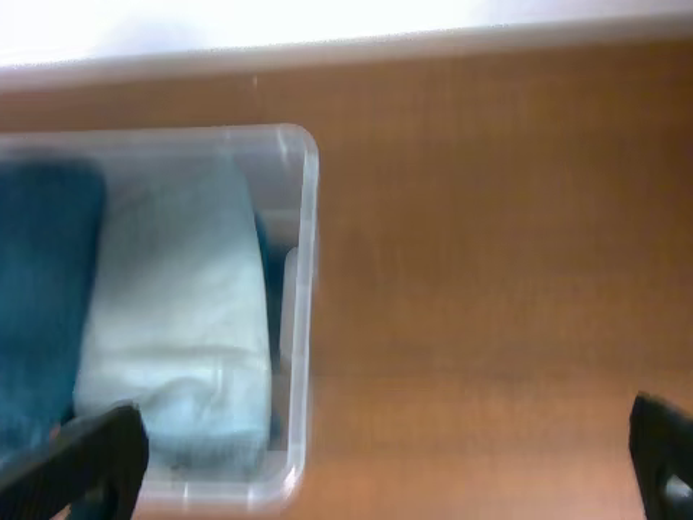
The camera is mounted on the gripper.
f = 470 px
1. Compute the depth of pixel x=588, y=364 in camera coordinates. Answer in centimeters. Round it.
About 43 centimeters from the camera.
2. How far off is pixel x=352, y=208 from whoever took this picture (centimeters)? Round it.
The camera is 51 centimeters from pixel x=352, y=208.
3. How far does the camera sit from pixel x=441, y=460 (centimeters)? Round it.
42 centimeters.
4. Please tell me the depth of pixel x=380, y=327 as seen from the camera. Answer in centimeters. Round it.
The depth is 46 centimeters.
